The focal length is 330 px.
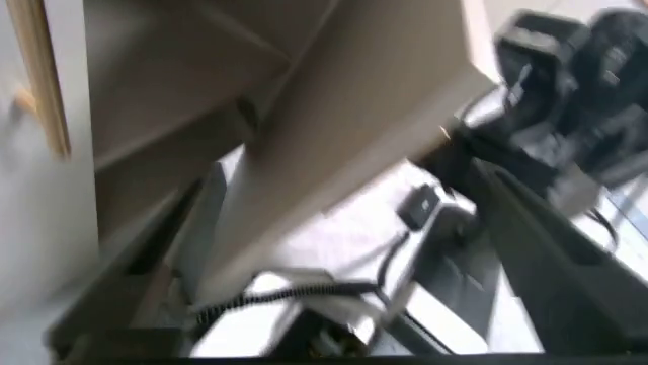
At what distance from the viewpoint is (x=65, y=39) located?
0.181m

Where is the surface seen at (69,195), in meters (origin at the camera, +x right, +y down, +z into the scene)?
(-0.262, 0.010, 0.342)

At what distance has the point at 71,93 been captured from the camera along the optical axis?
0.222 m

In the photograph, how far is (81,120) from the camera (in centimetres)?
25.7

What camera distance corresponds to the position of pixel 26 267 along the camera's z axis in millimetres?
403

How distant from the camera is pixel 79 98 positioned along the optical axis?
9.13 inches

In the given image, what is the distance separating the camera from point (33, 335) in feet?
1.803

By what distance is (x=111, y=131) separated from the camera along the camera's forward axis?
1.209 feet

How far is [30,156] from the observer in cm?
25.1

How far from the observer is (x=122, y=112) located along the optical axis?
38.4 cm

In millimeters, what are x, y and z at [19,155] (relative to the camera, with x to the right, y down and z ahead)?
(-222, -22, 242)

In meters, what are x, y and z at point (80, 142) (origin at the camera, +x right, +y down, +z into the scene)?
(-0.207, -0.037, 0.282)
